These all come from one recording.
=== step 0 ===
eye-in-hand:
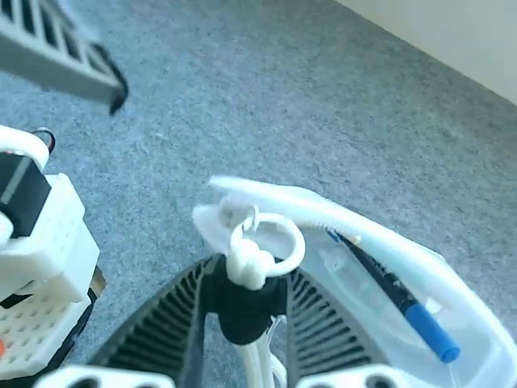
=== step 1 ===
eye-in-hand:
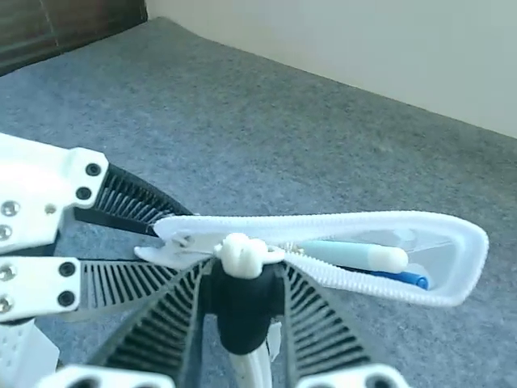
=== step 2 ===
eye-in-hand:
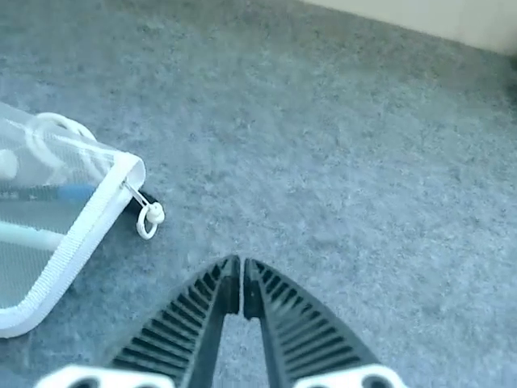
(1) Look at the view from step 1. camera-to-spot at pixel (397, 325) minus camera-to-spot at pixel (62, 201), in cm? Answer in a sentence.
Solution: The depth gap between the spot at pixel (62, 201) and the farther spot at pixel (397, 325) is 14.7 cm.
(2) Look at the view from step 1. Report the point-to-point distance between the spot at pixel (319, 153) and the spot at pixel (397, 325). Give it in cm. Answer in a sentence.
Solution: Going straight from the spot at pixel (319, 153) to the spot at pixel (397, 325) covers 22.1 cm.
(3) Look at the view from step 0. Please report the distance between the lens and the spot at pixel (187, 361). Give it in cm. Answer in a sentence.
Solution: The image puts the spot at pixel (187, 361) at a depth of 8.2 cm.
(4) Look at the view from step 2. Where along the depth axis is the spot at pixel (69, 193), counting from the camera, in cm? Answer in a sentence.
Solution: In camera coordinates, the spot at pixel (69, 193) has a depth of 24.7 cm.
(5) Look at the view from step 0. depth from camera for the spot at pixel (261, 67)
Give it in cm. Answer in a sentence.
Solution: Looking through the camera, the spot at pixel (261, 67) is about 46.2 cm away.
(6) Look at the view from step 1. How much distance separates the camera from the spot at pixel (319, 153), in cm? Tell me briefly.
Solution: The depth of the spot at pixel (319, 153) is 44.0 cm.
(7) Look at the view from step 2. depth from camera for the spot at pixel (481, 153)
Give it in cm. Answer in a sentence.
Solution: The camera sees the spot at pixel (481, 153) at a depth of 34.7 cm.
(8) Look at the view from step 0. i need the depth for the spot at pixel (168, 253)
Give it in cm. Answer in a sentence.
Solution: The spot at pixel (168, 253) is at a depth of 29.0 cm.
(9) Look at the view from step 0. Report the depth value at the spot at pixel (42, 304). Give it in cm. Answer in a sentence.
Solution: From where the picture was taken, the spot at pixel (42, 304) is about 24.3 cm away.
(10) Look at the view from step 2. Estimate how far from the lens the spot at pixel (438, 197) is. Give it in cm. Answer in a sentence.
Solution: The camera sees the spot at pixel (438, 197) at a depth of 30.7 cm.
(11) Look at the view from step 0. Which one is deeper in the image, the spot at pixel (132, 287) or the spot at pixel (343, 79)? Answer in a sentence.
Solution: Of the spot at pixel (343, 79) and the spot at pixel (132, 287), the one sitting further away is the spot at pixel (343, 79).
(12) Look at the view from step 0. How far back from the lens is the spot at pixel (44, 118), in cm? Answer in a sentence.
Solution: Relative to the camera, the spot at pixel (44, 118) sits at a depth of 37.0 cm.
